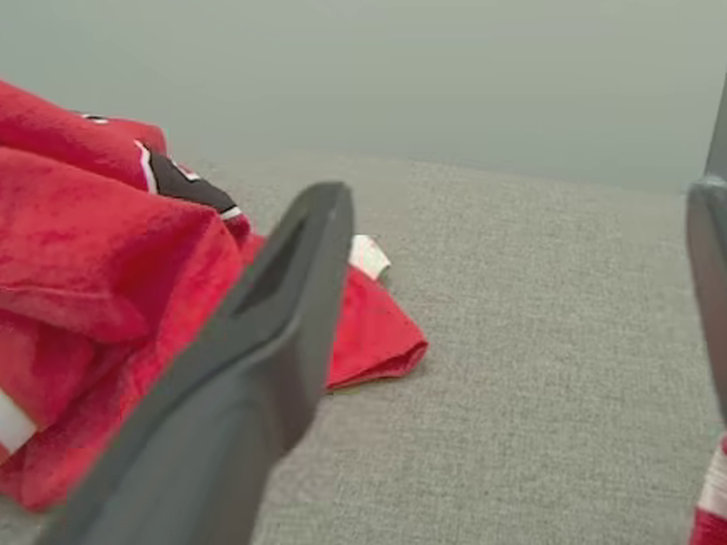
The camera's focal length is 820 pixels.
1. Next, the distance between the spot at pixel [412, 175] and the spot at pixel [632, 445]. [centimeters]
22.8
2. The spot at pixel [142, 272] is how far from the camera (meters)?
0.275
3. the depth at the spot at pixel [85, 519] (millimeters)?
69
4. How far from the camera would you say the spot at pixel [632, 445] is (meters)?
0.283
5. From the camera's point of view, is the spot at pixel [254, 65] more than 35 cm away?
yes
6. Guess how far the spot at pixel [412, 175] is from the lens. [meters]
0.468
